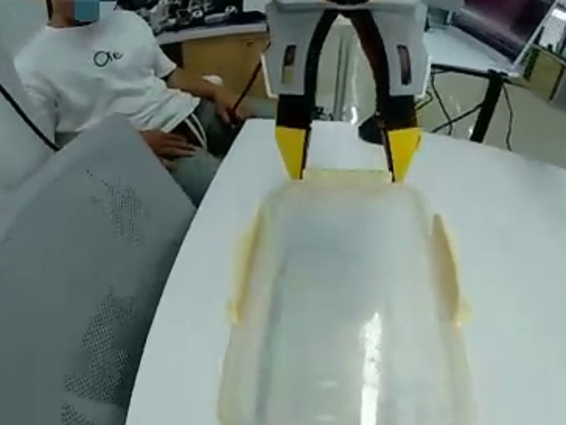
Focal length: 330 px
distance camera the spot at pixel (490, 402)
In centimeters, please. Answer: 20.6
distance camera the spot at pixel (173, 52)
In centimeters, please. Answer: 176.8
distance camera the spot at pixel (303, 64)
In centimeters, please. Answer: 19.7
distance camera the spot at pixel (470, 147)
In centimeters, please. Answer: 52.5
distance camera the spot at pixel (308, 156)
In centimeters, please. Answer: 49.1
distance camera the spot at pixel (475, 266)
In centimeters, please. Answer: 32.1
